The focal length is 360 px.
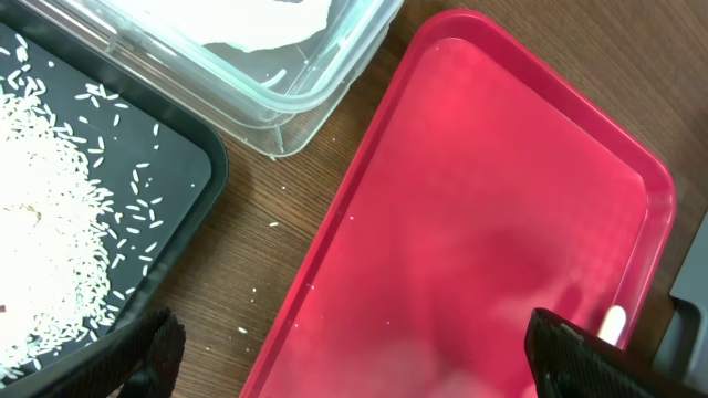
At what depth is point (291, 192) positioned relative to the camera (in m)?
0.232

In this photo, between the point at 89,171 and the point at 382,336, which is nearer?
the point at 89,171

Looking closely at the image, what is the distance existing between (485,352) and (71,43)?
33.8cm

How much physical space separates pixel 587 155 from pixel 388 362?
243mm

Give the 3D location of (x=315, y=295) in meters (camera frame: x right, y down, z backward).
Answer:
(-0.026, 0.063, -0.238)

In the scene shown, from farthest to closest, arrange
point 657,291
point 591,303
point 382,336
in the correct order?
point 657,291 → point 591,303 → point 382,336

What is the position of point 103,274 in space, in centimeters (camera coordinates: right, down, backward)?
(-14.0, 4.1, -19.7)

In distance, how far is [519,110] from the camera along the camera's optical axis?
0.934 feet

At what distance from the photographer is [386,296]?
254 millimetres

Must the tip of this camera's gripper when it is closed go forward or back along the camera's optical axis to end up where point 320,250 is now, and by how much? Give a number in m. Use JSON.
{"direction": "forward", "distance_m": 0.138}

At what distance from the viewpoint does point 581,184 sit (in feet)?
1.017

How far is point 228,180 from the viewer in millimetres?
219

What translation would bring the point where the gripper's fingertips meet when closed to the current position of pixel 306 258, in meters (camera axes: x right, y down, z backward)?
(-0.029, 0.003, -0.134)

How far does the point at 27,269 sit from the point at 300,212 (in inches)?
5.79

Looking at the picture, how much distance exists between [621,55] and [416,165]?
233mm

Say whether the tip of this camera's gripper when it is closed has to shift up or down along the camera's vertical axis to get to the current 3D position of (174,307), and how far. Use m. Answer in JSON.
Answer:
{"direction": "down", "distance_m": 0.031}

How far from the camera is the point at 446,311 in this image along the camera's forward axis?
27.1 cm

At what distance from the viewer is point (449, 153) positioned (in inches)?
10.47

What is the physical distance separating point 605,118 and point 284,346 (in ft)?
1.018

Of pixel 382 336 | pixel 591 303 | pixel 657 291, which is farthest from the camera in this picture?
pixel 657 291

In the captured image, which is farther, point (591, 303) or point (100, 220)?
point (591, 303)

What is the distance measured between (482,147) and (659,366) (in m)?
0.294

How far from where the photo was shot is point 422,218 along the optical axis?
0.855 feet

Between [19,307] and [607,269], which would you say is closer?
[19,307]

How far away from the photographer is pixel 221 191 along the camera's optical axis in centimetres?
21.7

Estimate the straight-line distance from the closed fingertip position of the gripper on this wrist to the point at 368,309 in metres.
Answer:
0.161

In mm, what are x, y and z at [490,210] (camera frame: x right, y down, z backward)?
(106, 8, -280)
